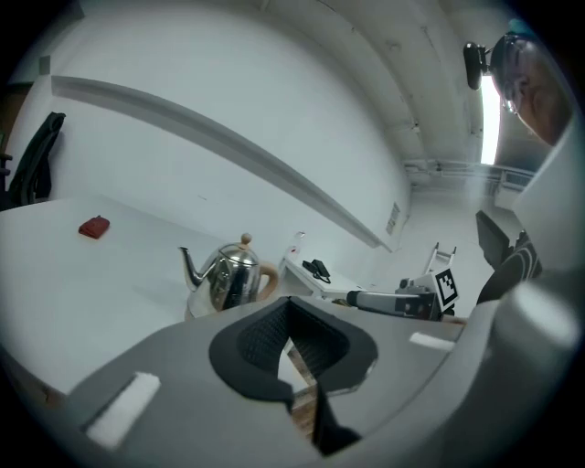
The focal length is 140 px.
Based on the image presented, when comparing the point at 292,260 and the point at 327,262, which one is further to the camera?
the point at 327,262

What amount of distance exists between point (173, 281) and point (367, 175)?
1973 millimetres

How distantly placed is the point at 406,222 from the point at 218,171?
138.34 inches

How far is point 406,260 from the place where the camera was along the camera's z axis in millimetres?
2338

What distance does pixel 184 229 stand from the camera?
31.74 inches

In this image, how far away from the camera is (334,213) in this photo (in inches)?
61.30

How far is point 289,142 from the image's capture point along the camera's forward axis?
947 millimetres

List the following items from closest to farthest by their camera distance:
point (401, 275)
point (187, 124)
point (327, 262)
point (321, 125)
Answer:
point (187, 124)
point (321, 125)
point (327, 262)
point (401, 275)

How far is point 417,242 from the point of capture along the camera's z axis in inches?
89.33

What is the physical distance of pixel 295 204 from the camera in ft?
4.189

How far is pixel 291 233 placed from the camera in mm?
1336

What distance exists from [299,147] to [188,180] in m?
0.868

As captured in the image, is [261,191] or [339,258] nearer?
[261,191]

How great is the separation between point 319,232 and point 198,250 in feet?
3.902

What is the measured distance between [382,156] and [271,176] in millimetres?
1699

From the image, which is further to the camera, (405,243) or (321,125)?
(405,243)

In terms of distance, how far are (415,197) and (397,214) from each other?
3.223 feet

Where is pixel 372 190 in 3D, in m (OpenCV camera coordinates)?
(1.072, -0.571, 1.639)

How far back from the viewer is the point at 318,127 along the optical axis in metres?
1.034

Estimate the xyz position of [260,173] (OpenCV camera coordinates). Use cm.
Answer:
(-24.8, -48.7, 104.6)

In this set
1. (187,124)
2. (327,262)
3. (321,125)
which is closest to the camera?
(187,124)

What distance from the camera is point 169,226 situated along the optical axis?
725 millimetres

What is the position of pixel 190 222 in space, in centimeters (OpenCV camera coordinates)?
(-74.2, -8.0, 88.0)
